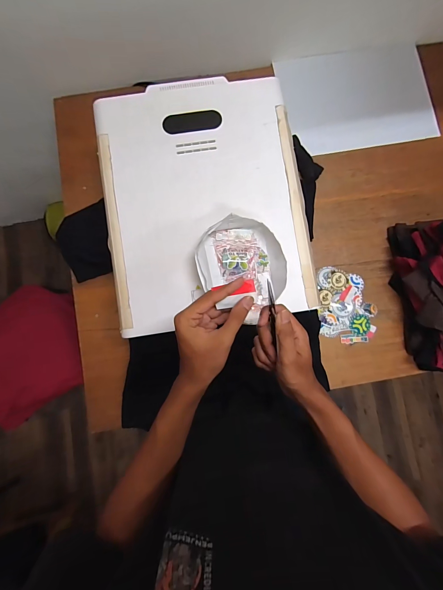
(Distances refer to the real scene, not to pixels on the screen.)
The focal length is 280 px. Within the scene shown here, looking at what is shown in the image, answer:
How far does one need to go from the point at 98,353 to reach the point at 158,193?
1.353ft

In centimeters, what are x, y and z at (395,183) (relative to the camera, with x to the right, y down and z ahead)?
(46.5, -29.8, 75.5)

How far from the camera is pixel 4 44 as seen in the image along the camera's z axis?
4.608ft

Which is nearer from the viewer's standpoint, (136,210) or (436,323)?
(136,210)

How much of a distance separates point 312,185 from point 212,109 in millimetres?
313

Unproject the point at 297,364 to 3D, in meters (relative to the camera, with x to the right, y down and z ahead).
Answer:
(0.097, 0.090, 0.363)

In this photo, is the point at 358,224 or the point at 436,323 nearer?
the point at 436,323

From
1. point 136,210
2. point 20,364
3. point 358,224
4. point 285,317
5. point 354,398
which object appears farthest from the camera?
point 354,398

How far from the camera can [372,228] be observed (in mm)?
752

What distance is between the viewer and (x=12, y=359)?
86.4 centimetres

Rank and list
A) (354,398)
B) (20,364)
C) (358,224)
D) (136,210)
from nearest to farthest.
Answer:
(136,210) < (358,224) < (20,364) < (354,398)

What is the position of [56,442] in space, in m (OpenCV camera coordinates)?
(-0.839, 0.753, 1.439)

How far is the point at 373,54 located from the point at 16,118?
1736 millimetres

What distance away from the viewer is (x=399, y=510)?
35.4cm

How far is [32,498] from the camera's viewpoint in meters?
1.351

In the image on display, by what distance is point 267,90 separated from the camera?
59.3 cm

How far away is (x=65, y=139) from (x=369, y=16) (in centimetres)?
92.3

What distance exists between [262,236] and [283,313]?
23.8cm

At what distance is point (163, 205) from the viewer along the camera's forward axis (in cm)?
57.8

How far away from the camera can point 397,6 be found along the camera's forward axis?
2.579 ft

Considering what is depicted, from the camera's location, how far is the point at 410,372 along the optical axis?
711 millimetres

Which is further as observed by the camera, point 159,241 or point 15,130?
point 15,130

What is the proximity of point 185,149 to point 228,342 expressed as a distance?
1.431 feet
